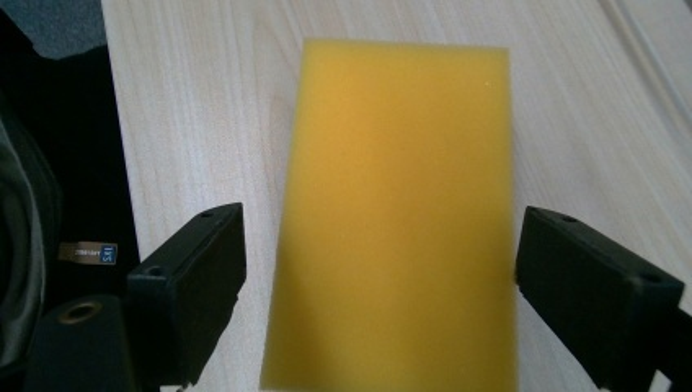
Which is farther from the spot the photo was taken from, the spot at pixel <70, 98> or the sponge at <395, 203>?
the spot at pixel <70, 98>
Depth comparison between the spot at pixel <392, 317> and the spot at pixel <607, 232>: which is farther?
the spot at pixel <607, 232>
Guess how far the spot at pixel <539, 276> is from the lens. In m, please.
0.082 metres
